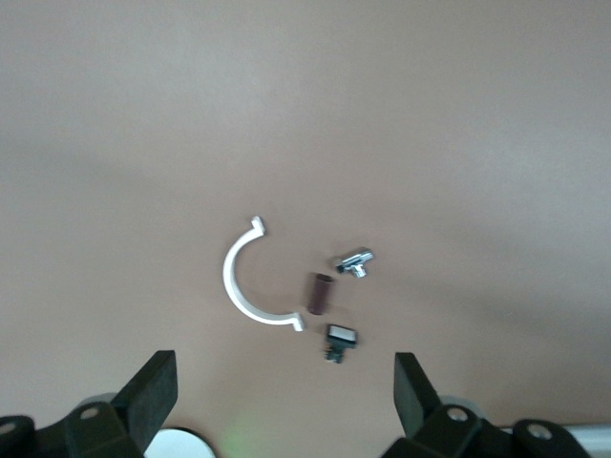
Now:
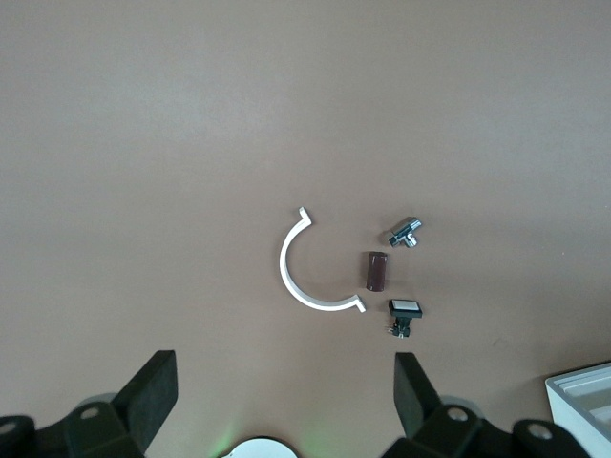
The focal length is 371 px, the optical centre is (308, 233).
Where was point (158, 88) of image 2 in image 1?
[132, 66]
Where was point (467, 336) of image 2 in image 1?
hidden
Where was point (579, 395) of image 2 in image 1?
hidden
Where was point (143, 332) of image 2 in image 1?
[82, 306]
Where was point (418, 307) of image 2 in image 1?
[355, 338]
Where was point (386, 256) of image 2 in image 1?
[332, 281]
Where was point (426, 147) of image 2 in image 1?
[392, 181]
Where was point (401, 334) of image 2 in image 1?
[334, 360]
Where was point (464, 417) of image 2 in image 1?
on the gripper
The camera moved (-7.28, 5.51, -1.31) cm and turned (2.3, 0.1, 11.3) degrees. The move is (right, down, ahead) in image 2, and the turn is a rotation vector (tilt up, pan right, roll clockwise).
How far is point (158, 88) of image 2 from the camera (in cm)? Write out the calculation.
Same point in image 1: (132, 66)
Lens distortion: small
With the camera's turn undone = (132, 66) rotated by (-2.3, -0.1, -11.3) degrees = (106, 120)
Parallax in x = 106 - 158 = -52 px
Pixels from centre = 106 - 308 = -202 px
Depth = (focal length * move right - pixels from centre * move ahead) / parallax = (371 * (-7.28) - (-202) * (-1.31)) / (-52) = (-2700.88 - 264.62) / (-52) = -2965.5 / (-52) = 57.0 cm
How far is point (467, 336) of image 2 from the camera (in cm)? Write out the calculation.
Same point in image 1: hidden, so can't triangulate
Depth ~ 64.2 cm
